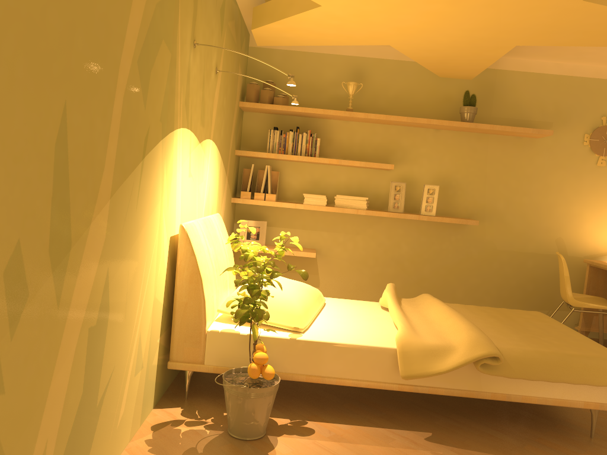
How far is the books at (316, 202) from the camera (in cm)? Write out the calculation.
Opposite edges: (303, 202), (326, 203)
True span ~ 20.2 cm
Span in the image = sqrt((326 - 303)**2 + (203 - 202)**2) = 23 px
Focal length ~ 530 px
Distance from the camera = focal length * true span / span in the image = 530 * 20.2 / 23 = 465.5 cm
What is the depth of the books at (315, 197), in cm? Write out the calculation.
Opposite edges: (303, 196), (326, 197)
True span ~ 19.6 cm
Span in the image = sqrt((326 - 303)**2 + (197 - 196)**2) = 23 px
Distance from the camera = focal length * true span / span in the image = 530 * 19.6 / 23 = 451.7 cm
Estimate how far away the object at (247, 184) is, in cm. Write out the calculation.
Opposite edges: (252, 164), (248, 199)
True span ~ 30.4 cm
Span in the image = sqrt((252 - 248)**2 + (199 - 164)**2) = 35 px
Distance from the camera = focal length * true span / span in the image = 530 * 30.4 / 35 = 460.3 cm
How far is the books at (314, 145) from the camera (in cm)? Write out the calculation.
Opposite edges: (314, 133), (313, 157)
True span ~ 20.6 cm
Span in the image = sqrt((314 - 313)**2 + (157 - 133)**2) = 24 px
Distance from the camera = focal length * true span / span in the image = 530 * 20.6 / 24 = 454.9 cm
